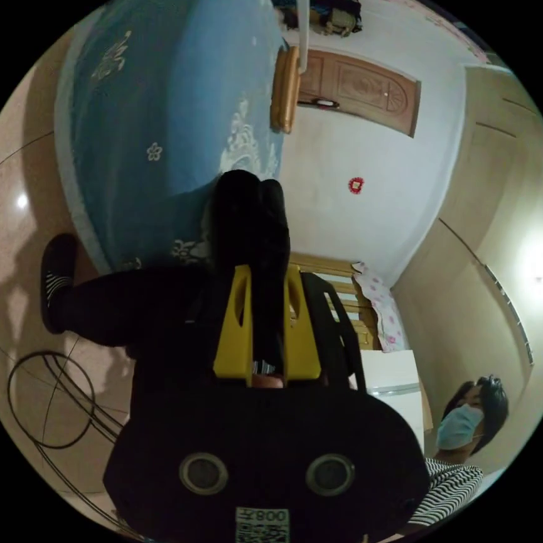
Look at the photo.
How far does pixel (x=393, y=164) sit from pixel (x=340, y=271) (metres)? Format: JSON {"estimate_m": 2.36}
Report the depth value at pixel (x=393, y=164). I need it in metres. Format: JSON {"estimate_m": 2.27}
What depth does the camera see pixel (x=365, y=245) at (metres)? Format: JSON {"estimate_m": 3.45}
What's the as-the-crow-flies distance from pixel (x=387, y=298) to pixel (x=378, y=270) (metres)? Format: JSON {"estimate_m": 0.87}
How much greater is the camera distance to pixel (x=387, y=298) than to pixel (x=346, y=131) (metres)? Format: JSON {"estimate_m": 0.97}
